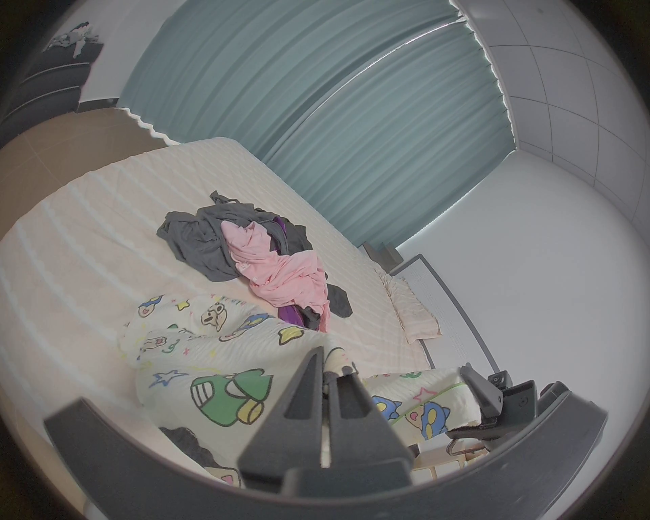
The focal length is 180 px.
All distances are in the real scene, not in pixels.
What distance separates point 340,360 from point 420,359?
1.345 m

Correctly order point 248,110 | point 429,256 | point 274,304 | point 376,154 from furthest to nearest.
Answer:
point 429,256, point 376,154, point 248,110, point 274,304

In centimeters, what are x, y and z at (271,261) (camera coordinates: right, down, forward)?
(-12.6, 0.5, 40.8)

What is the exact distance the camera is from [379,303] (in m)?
1.095

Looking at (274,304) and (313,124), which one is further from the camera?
(313,124)

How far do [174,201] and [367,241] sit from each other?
189.0 cm

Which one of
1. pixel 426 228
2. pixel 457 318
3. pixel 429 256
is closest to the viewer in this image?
pixel 457 318

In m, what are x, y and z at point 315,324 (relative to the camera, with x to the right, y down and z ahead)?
(-0.021, 0.168, 0.437)

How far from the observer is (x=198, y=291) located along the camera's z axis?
0.290 meters

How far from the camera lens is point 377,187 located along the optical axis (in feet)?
5.182

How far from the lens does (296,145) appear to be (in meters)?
1.249

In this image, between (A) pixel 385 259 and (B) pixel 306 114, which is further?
(A) pixel 385 259

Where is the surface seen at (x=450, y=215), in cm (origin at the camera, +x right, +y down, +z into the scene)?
(148.1, -52.4, 174.0)

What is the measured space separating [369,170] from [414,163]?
0.474 metres

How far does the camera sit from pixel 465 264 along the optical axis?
4.479 feet

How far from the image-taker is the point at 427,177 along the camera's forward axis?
5.058 ft

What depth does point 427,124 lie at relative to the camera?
118.7 cm

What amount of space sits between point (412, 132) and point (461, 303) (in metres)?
1.556

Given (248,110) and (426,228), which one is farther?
(426,228)

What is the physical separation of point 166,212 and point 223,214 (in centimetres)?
14.5

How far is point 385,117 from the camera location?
1.159 m

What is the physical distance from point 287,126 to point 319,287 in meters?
1.300

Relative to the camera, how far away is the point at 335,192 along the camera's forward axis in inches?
61.54
